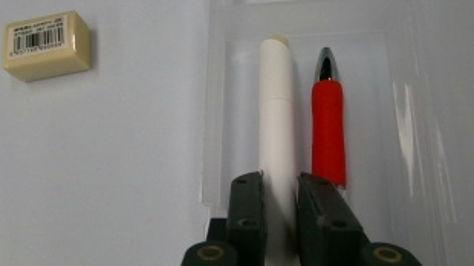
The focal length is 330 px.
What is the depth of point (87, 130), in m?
0.14
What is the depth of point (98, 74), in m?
0.15
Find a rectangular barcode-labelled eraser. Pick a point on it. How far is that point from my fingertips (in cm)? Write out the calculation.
Where the fingertips would meet: at (271, 195), depth ≈ 11.2 cm
Rectangular barcode-labelled eraser: at (46, 42), depth ≈ 13.8 cm
Ahead = object depth - fingertip depth = 13.8 - 11.2 = 2.6 cm
Right of the fingertips ≈ -9.2 cm
Down from the fingertips ≈ -6.3 cm
Distance = √(ahead² + right² + down²) = √(2.6² + (-9.2)² + (-6.3)²) = 11.4 cm
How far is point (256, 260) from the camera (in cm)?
7.2
